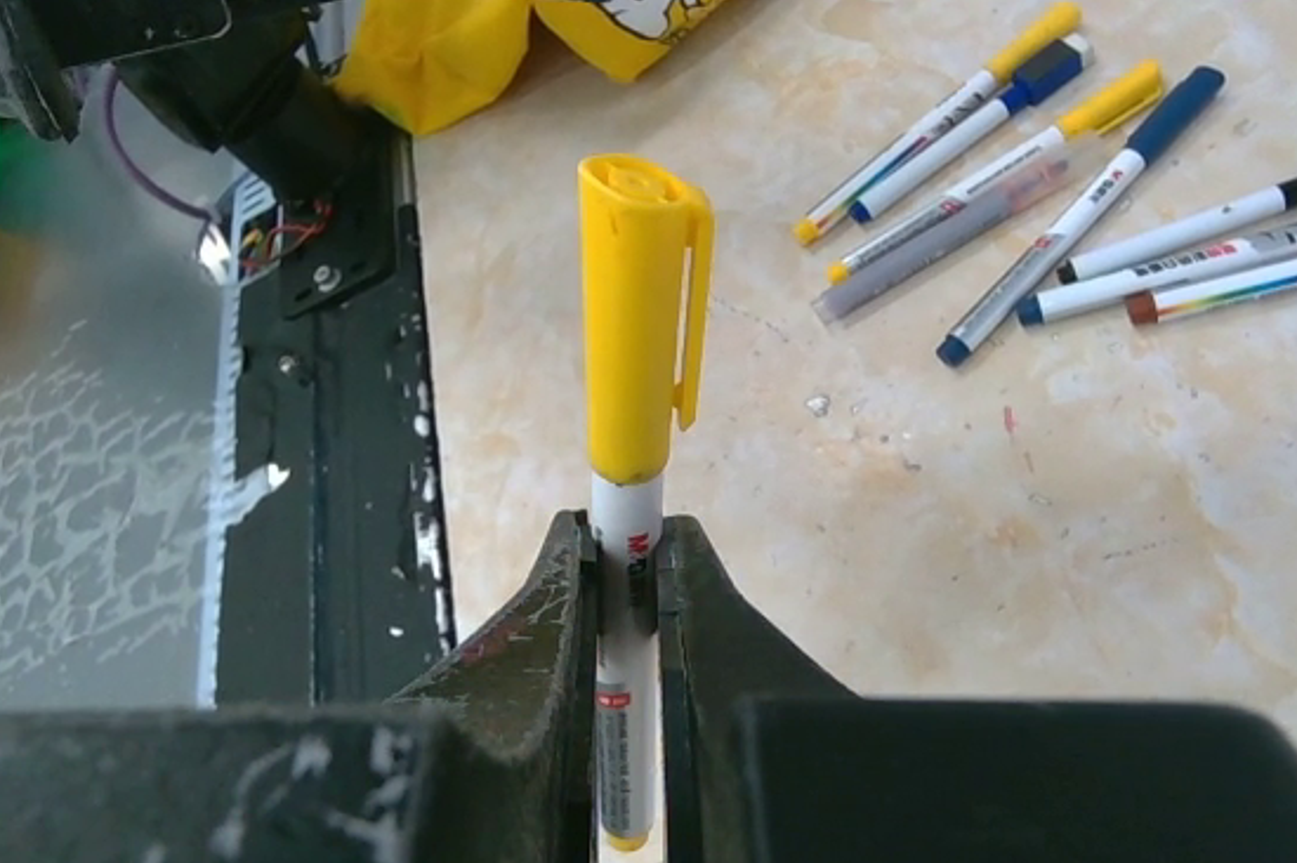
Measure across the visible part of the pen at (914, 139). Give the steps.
Physical size ≈ 14.2 cm
Edge pixels: (798, 235), (1077, 6)
Apparent size = √((1077 - 798)² + (235 - 6)²) = 361 px
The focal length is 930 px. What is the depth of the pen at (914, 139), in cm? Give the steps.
Distance = focal length · physical size / apparent size = 930 · 14.2 / 361 = 36.6 cm
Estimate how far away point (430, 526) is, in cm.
39.3
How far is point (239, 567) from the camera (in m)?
0.422
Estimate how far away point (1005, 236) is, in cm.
34.2
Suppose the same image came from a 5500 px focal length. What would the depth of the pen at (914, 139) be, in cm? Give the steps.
Distance = focal length · physical size / apparent size = 5500 · 14.2 / 361 = 216.3 cm
